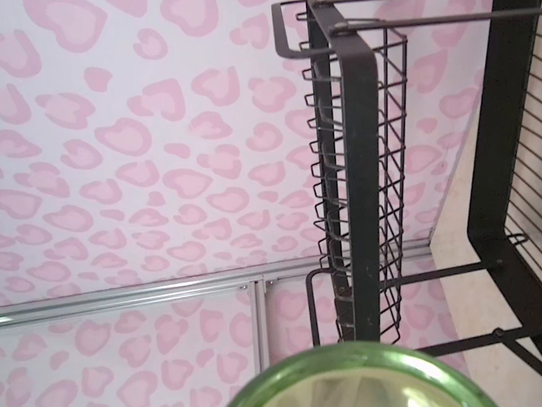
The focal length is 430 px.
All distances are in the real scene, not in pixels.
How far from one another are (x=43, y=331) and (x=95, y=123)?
544mm

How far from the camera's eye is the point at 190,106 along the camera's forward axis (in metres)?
0.617

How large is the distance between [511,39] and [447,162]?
352 mm

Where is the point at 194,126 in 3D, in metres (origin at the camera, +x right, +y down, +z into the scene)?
(-0.102, -0.102, 0.645)

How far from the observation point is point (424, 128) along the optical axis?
65.6cm

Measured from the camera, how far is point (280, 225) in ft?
2.792

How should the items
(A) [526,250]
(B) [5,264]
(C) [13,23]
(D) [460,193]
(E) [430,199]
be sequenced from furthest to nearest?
1. (B) [5,264]
2. (E) [430,199]
3. (D) [460,193]
4. (C) [13,23]
5. (A) [526,250]

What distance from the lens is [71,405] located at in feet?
2.971

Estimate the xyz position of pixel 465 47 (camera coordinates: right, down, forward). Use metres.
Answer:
(0.263, -0.197, 0.537)

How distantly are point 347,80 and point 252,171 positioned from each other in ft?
1.727

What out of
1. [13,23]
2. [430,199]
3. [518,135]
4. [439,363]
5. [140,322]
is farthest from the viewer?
[140,322]

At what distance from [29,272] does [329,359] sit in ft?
3.102

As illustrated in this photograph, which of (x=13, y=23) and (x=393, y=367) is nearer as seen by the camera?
(x=393, y=367)

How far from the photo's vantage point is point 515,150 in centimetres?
44.6

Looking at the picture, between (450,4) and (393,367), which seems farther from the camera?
(450,4)

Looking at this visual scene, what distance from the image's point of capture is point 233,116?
2.072 feet

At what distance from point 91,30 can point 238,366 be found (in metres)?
0.625

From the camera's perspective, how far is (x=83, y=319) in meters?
0.989

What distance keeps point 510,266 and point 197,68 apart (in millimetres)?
442

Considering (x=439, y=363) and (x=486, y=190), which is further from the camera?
(x=486, y=190)

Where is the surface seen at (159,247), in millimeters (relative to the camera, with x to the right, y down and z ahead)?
(-207, 82, 886)

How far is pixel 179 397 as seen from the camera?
87.9cm

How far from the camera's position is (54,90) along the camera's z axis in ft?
1.950
